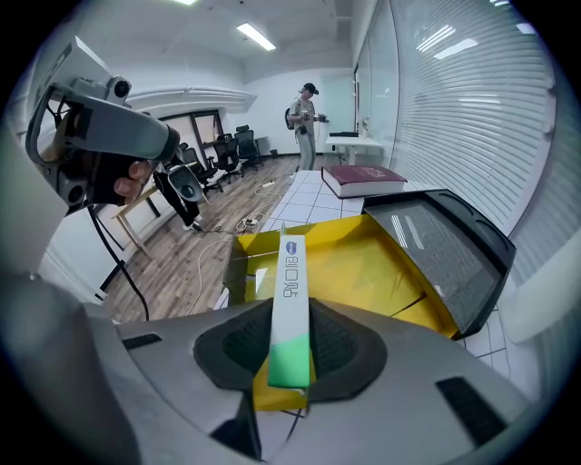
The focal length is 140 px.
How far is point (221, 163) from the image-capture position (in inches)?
98.55

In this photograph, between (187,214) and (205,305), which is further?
(187,214)

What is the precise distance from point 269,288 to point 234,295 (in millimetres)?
49

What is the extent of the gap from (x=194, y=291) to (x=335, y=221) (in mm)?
1353

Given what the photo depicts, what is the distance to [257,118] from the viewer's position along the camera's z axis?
3279 millimetres

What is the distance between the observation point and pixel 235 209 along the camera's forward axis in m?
1.968

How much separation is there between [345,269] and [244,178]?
3.376 meters

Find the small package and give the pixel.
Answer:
(289, 299)

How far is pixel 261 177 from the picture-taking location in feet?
9.579

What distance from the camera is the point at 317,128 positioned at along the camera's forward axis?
3176 mm

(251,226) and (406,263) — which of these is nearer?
(406,263)

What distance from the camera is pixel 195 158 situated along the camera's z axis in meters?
2.233

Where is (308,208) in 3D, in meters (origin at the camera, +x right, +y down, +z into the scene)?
(0.035, -0.056, 0.319)

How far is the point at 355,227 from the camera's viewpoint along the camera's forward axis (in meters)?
0.213

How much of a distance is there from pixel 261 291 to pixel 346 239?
15.6 cm

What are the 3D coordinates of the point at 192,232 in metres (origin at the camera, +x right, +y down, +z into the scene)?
(-1.418, -0.004, 1.665)

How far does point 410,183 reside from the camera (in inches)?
15.84

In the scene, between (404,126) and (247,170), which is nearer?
(404,126)
